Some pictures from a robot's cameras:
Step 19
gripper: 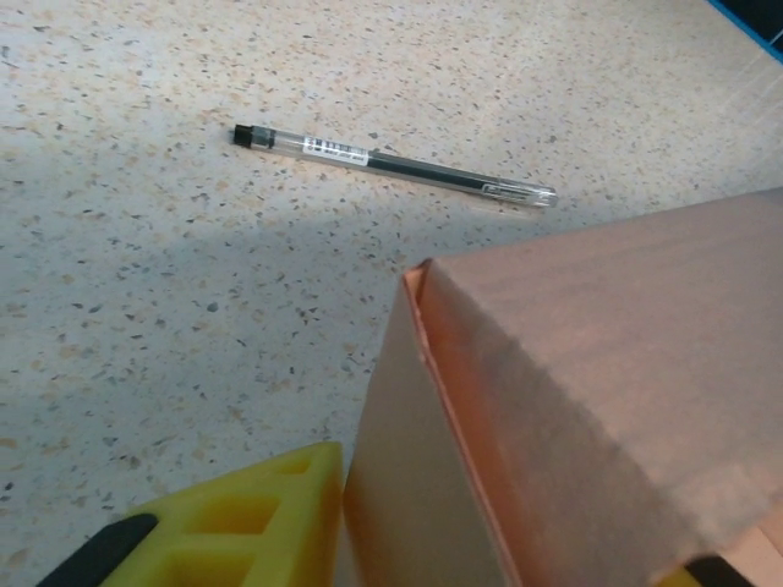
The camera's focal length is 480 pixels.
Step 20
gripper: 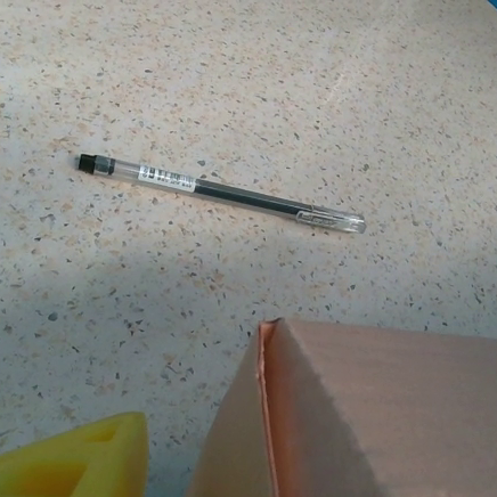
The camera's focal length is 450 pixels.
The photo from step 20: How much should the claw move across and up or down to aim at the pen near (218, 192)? Move 0.7 centimetres to the right and 1.2 centimetres up.
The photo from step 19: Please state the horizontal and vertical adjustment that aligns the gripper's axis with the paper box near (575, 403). Translate 2.0 centimetres to the right and 3.7 centimetres up.
